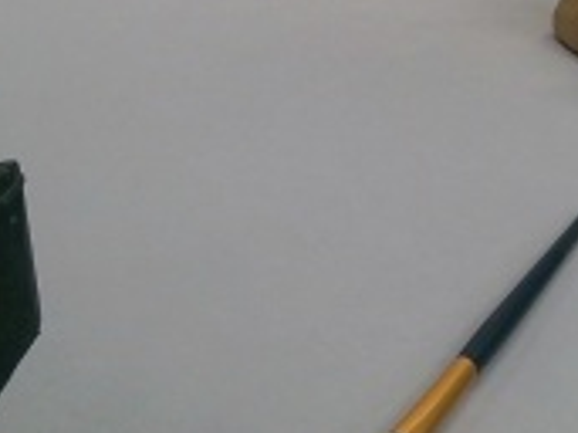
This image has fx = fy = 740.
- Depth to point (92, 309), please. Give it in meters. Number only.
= 0.200
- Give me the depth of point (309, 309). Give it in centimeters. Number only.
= 21.3
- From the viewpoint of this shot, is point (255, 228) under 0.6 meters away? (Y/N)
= Y.
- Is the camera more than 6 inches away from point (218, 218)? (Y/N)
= Y.
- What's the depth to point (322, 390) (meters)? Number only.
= 0.191
